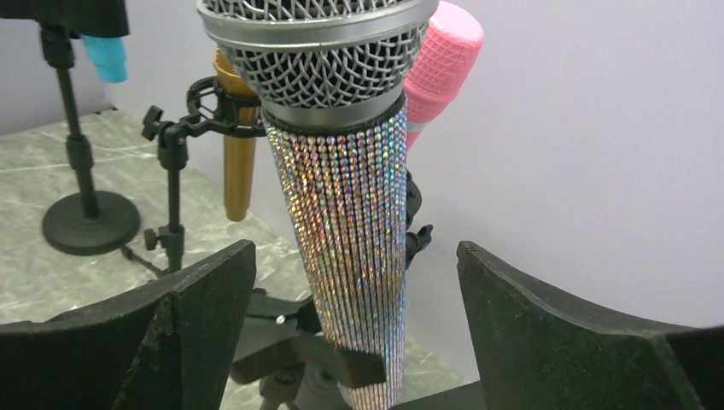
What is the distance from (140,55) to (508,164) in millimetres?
609

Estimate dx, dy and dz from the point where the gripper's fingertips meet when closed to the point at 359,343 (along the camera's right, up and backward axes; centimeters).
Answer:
(0.2, -4.0, -0.6)

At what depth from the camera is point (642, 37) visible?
29.4cm

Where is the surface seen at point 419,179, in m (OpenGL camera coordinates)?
(0.062, 0.028, -0.449)

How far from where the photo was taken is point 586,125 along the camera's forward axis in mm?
334

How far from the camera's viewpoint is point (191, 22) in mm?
525

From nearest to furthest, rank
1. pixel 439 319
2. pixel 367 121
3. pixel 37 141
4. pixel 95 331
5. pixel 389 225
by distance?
pixel 95 331, pixel 367 121, pixel 389 225, pixel 439 319, pixel 37 141

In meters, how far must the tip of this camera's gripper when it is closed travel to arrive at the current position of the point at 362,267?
0.020

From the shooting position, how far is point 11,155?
1.790 feet

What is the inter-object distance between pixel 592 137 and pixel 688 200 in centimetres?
9.4

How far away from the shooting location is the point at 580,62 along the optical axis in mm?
319

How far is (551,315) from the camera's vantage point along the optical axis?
7.4 cm

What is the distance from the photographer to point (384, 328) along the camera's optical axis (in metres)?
0.154

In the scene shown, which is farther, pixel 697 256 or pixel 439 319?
pixel 439 319

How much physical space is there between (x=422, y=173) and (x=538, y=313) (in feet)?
1.215

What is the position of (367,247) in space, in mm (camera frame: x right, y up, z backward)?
(0, -15, -124)

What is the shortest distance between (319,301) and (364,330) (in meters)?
0.022

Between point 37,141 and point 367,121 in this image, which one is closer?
point 367,121

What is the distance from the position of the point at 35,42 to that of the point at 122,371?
2.389 ft

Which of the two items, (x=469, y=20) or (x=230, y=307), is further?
(x=469, y=20)

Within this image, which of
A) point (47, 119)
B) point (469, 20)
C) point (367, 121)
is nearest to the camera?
point (367, 121)

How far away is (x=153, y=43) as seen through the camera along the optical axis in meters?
0.582

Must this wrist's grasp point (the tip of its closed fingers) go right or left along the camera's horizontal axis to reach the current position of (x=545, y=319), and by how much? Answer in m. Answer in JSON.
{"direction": "right", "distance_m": 0.042}

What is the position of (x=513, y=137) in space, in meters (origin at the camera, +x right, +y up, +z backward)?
(0.145, 0.065, -0.369)

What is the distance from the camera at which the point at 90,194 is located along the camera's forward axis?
47.2 centimetres

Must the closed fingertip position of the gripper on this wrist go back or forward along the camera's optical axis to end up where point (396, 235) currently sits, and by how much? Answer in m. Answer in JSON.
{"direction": "back", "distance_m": 0.020}

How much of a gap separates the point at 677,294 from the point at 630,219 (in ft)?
0.286
